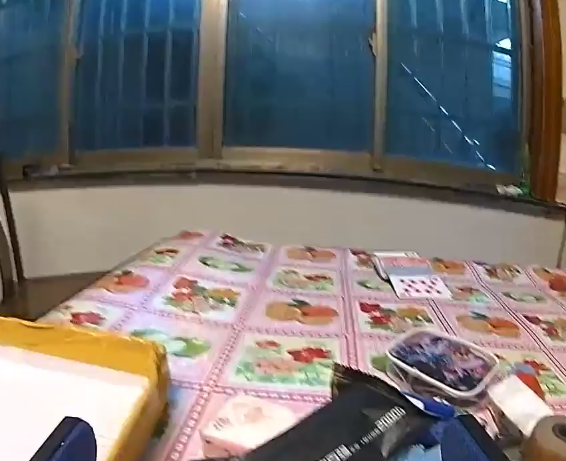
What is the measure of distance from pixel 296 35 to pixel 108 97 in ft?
2.731

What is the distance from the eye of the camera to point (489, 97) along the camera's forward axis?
1433 millimetres

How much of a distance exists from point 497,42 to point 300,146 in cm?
94.4

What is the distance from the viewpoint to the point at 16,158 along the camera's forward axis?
5.282ft

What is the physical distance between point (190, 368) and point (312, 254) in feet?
1.382

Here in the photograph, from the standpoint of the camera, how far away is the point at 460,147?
57.92 inches

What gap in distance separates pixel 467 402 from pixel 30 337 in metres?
0.375

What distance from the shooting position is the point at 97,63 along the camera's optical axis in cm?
160.3

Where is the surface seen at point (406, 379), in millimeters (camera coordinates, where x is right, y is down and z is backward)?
(105, 122, -318)

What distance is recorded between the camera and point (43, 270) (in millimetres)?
1572

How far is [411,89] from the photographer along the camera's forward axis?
4.775 ft

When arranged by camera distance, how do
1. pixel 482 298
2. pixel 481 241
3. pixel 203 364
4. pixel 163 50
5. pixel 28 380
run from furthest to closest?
pixel 163 50 > pixel 481 241 > pixel 482 298 > pixel 203 364 > pixel 28 380

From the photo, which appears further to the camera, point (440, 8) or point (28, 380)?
point (440, 8)

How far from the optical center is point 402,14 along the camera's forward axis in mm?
1417

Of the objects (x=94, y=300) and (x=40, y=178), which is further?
(x=40, y=178)

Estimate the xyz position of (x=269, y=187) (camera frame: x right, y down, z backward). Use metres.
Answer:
(-0.049, -0.152, -1.447)

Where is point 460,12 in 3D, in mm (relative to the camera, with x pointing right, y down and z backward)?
(714, -914, -1396)

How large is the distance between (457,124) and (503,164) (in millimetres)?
245

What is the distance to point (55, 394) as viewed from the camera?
26.9 centimetres

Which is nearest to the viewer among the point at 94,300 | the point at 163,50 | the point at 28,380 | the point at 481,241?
the point at 28,380

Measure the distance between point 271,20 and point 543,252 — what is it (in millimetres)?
1381

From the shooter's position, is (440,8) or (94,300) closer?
(94,300)

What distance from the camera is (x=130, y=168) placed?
4.944ft
